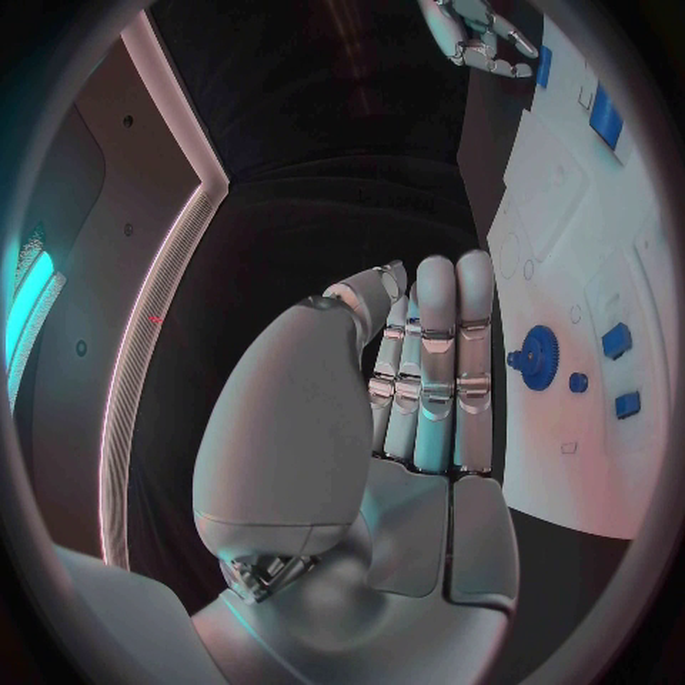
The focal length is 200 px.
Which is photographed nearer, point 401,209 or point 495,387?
point 495,387

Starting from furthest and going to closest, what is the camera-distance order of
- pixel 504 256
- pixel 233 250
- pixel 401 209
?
pixel 233 250 > pixel 401 209 > pixel 504 256

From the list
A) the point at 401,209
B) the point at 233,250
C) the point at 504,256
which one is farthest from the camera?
the point at 233,250

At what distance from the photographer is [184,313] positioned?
0.947 meters

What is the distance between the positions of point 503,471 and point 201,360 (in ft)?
3.568

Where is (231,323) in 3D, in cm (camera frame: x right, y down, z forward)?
(-51.1, -7.2, 78.7)

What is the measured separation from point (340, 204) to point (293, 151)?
742 mm

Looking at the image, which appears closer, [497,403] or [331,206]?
[497,403]

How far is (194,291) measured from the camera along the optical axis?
982mm

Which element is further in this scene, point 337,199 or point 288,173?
point 288,173

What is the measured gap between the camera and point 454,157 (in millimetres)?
787

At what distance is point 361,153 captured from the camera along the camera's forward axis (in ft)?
3.192

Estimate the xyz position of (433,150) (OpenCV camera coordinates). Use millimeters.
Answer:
(508, -887, 832)

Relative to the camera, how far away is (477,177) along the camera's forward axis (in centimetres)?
34.7

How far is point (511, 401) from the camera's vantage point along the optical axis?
0.211m

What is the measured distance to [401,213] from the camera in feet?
2.393

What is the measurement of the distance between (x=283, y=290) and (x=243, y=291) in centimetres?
24.0

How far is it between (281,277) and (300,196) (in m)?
0.472

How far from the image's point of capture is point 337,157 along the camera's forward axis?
1012mm

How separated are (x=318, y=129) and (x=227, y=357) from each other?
1243mm

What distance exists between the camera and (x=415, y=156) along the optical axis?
0.876m

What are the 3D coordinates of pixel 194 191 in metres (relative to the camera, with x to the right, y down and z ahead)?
(-1.257, -1.014, 1.137)

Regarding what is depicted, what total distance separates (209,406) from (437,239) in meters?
1.079
